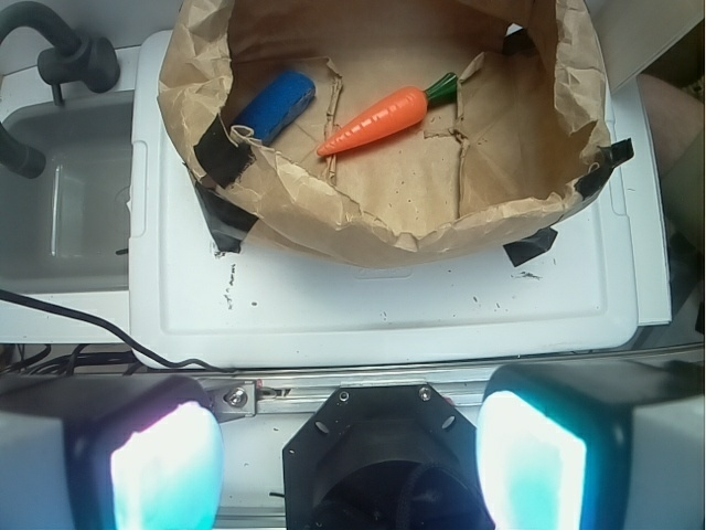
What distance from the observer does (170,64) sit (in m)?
0.193

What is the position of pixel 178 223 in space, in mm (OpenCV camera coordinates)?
(-125, -37, 285)

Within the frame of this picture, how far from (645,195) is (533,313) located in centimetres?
14.3

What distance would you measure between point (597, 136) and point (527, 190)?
0.099 meters

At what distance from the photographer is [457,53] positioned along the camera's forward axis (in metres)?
0.290

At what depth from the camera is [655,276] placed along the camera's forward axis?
0.911 feet

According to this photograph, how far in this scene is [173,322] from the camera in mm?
279

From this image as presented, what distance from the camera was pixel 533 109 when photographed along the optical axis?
0.276 metres

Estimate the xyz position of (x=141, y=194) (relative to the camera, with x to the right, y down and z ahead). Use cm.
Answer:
(-15.6, -6.1, 28.8)

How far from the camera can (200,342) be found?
10.91 inches

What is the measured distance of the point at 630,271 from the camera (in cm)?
27.8

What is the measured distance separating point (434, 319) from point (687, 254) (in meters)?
0.231

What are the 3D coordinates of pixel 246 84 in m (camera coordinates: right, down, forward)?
(-0.072, -0.151, 0.290)

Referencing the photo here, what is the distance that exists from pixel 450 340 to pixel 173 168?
0.257m

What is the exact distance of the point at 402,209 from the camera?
0.929 ft

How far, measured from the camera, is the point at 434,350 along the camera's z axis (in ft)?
0.899

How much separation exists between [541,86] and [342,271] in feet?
0.685

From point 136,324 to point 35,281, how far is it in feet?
0.336
